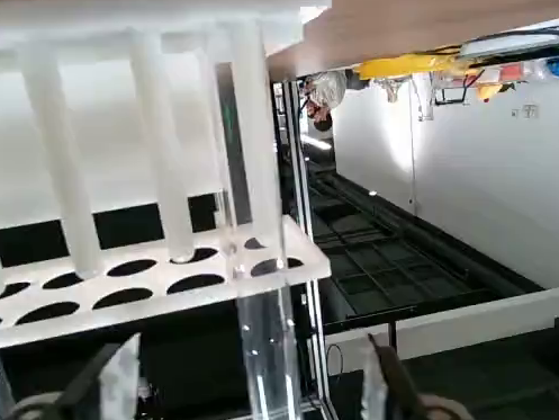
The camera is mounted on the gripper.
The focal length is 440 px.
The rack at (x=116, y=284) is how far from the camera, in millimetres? 178 millimetres
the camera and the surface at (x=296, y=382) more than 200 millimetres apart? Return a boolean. False
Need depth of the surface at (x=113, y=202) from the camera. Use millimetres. 173 millimetres
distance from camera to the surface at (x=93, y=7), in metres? 0.102 metres
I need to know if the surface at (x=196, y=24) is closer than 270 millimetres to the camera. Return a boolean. True
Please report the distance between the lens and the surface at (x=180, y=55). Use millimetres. 159 millimetres
